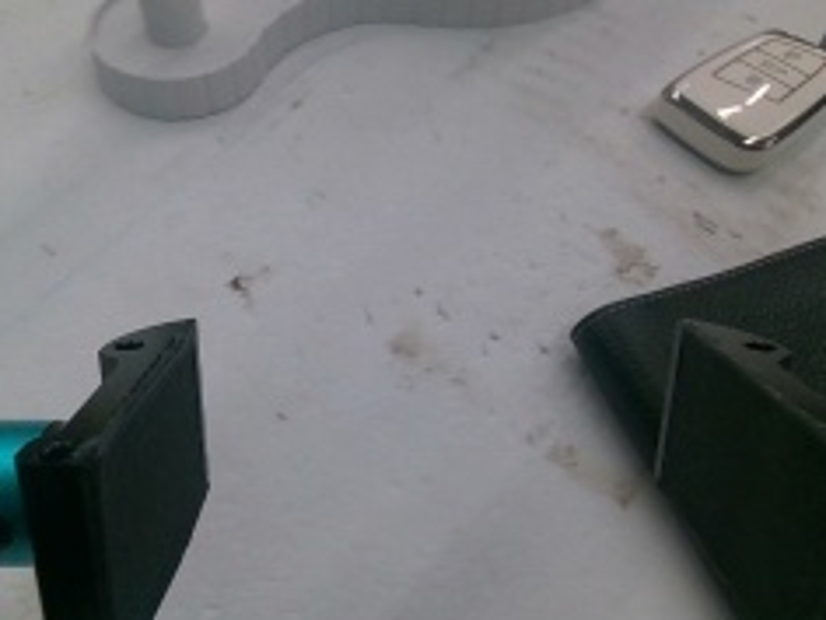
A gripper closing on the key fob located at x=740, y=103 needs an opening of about 1.5 in.
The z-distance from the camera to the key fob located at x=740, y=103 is 9.5 in.
